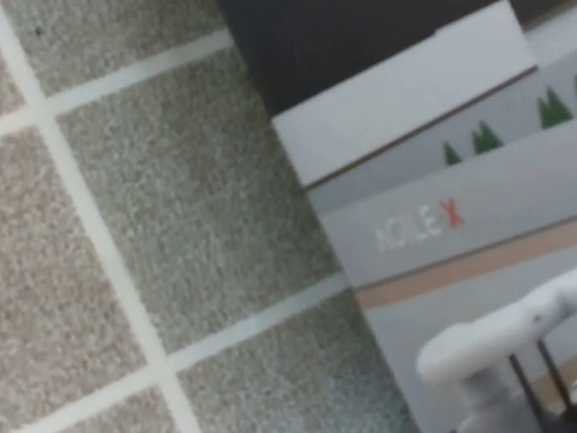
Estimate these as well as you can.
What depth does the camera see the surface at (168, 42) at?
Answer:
The surface at (168, 42) sits about 13.0 centimetres away.
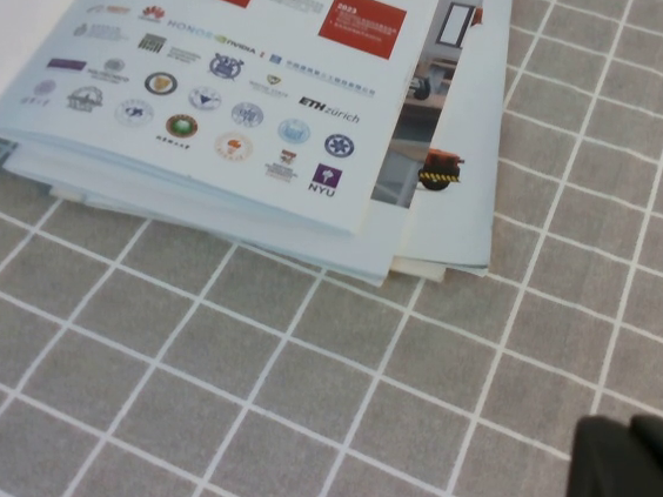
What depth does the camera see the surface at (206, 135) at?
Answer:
The surface at (206, 135) sits about 38.4 centimetres away.
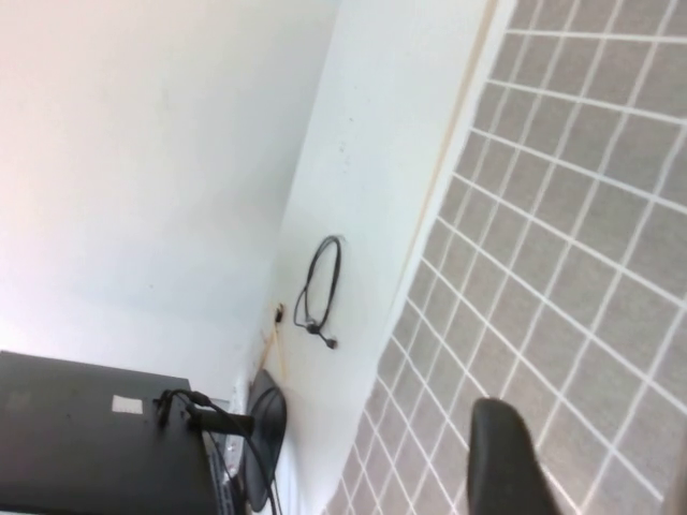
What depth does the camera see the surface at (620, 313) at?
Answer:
The surface at (620, 313) sits about 33.4 centimetres away.
